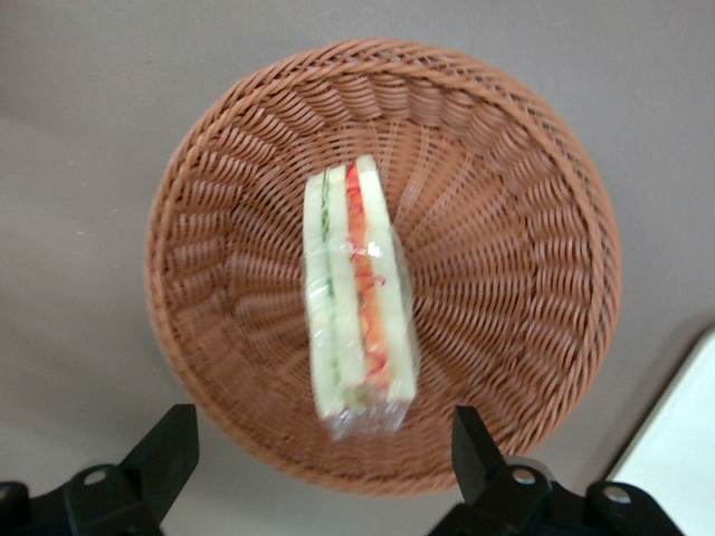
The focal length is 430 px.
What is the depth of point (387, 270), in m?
0.23
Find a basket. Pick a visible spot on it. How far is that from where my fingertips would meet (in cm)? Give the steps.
Where the fingertips would meet: at (328, 412), depth ≈ 16.3 cm
Basket: at (499, 209), depth ≈ 28.6 cm
Forward = object depth − fingertip depth = 28.6 − 16.3 = 12.3 cm
Right of the fingertips ≈ 10.4 cm
Down from the fingertips ≈ -9.5 cm
Total distance = √(forward² + right² + down²) = √(12.3² + 10.4² + (-9.5)²) = 18.7 cm
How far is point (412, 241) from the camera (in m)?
0.30
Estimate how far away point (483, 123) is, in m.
0.25
